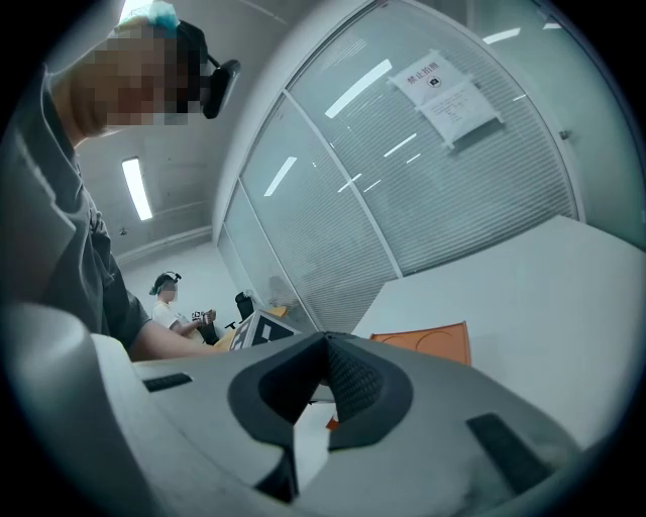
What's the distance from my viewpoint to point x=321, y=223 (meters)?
1.103 m
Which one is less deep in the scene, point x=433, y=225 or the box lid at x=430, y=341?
the box lid at x=430, y=341
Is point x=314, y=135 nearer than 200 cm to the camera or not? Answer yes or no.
yes
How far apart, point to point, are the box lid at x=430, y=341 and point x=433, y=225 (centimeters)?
63.0 cm
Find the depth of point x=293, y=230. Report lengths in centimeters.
132.1 cm
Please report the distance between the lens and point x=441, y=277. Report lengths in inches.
22.4 in
